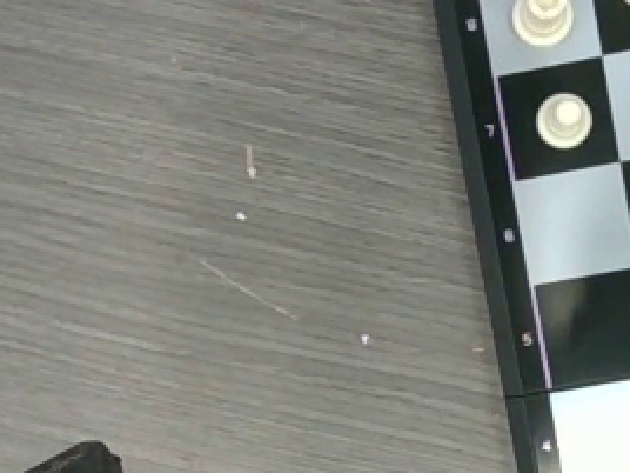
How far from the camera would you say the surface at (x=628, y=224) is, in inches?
Approximately 11.7 in.
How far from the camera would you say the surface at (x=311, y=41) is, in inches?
Approximately 13.0 in.
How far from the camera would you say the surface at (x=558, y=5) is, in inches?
Approximately 10.9 in.
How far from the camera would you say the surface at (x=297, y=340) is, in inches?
Approximately 13.0 in.
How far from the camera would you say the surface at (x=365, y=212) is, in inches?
Approximately 12.9 in.
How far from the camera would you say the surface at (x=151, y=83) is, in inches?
Approximately 13.4 in.
